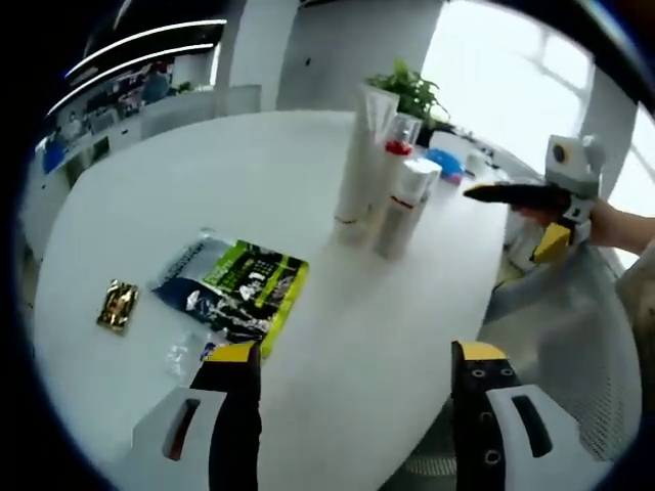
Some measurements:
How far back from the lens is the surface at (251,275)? ~20.9 cm
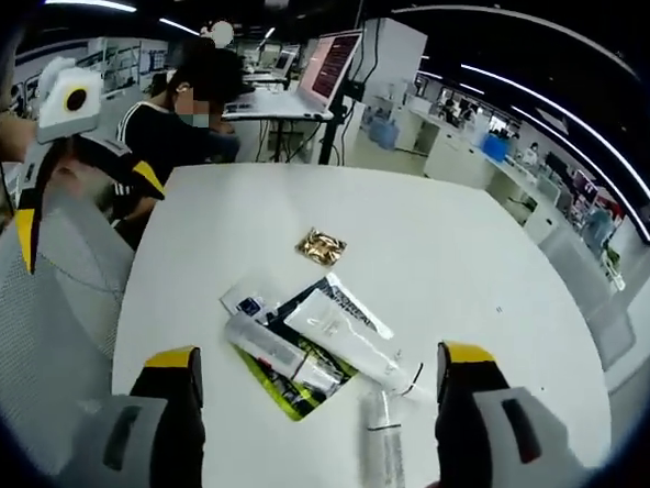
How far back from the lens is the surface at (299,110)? ~49.4 cm
